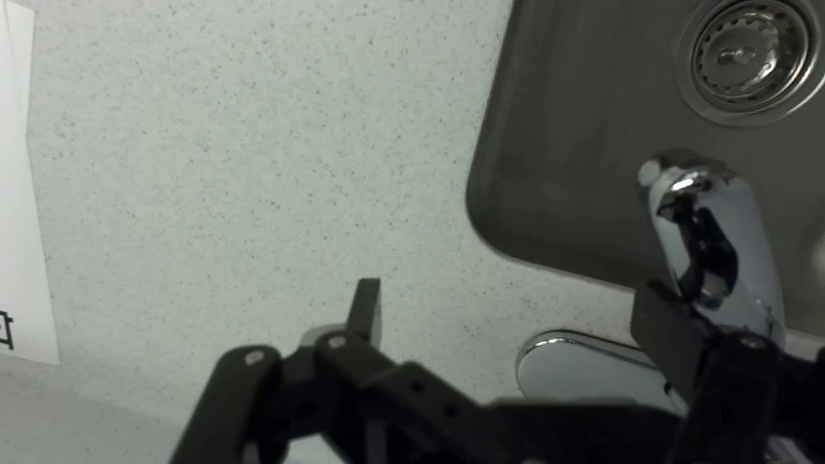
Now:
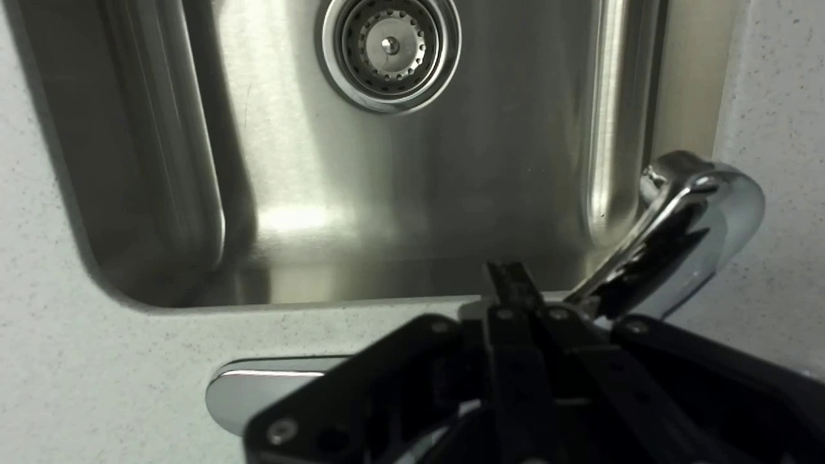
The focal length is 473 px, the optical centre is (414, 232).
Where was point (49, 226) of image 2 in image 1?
[457, 144]
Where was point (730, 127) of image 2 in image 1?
out of view
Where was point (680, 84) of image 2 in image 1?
out of view
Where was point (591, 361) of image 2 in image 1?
on the gripper
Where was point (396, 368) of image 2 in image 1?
on the gripper
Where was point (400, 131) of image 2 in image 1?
[719, 145]
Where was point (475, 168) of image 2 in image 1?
[783, 205]
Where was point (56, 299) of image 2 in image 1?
[421, 216]
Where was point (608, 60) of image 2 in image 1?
out of view
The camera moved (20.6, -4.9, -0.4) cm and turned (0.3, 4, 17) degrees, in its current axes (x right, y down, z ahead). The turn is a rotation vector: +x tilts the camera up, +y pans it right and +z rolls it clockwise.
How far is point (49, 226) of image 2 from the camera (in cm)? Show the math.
In image 1: (457, 144)
Lens distortion: small
With the camera's turn undone = (457, 144) rotated by (-0.3, -4, -17) degrees = (397, 143)
Disparity in x = 397 - 49 = 348 px
Pixels from centre = 397 - 414 = -17 px
Depth = (focal length · move right - pixels from centre · move ahead) / disparity = (473 · 20.6 - (-17) · (-0.4)) / 348 = (9743.8 - 6.8) / 348 = 9737 / 348 = 28.0 cm
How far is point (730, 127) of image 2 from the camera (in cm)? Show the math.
In image 1: out of view, so can't triangulate
Depth by eye ≈ 25.7 cm
